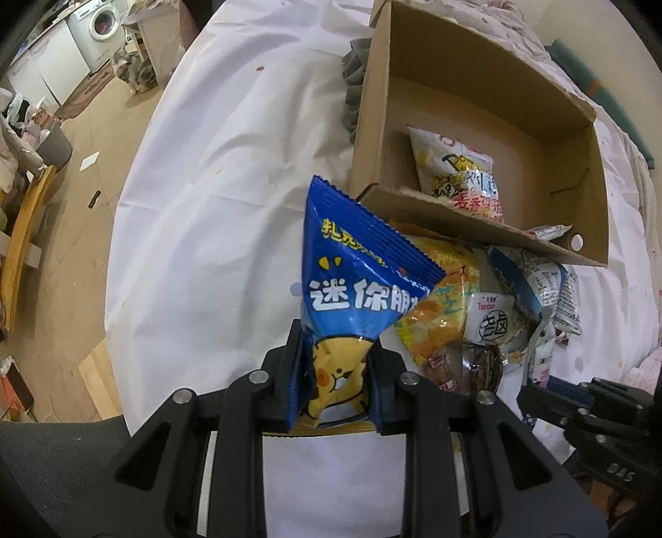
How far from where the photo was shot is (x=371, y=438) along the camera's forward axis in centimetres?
15.5

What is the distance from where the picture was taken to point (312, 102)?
0.24 metres

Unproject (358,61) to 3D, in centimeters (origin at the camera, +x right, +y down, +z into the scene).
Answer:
(3.3, -25.1, 23.9)

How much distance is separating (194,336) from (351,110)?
262mm

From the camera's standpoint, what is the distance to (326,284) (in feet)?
0.29

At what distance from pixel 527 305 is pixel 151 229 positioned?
0.32 m

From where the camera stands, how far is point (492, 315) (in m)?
0.17

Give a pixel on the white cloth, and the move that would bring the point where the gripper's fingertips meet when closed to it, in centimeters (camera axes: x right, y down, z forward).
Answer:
[199,232], offset (-10.3, -6.0, 4.7)

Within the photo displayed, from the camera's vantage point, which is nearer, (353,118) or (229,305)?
(229,305)

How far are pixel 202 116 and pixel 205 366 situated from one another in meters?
0.24

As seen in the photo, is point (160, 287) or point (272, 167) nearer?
point (160, 287)

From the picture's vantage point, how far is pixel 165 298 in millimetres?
162

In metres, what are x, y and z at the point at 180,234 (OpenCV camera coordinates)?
(-0.121, -0.025, 0.177)

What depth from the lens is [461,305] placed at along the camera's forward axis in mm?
153

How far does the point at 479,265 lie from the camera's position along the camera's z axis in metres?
0.21

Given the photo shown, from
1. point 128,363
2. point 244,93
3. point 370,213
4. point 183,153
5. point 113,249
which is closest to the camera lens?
point 370,213

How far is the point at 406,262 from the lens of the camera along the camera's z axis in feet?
0.32

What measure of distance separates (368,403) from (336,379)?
0.02 meters

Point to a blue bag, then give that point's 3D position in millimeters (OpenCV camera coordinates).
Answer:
(352, 290), at (7, 9, 88)
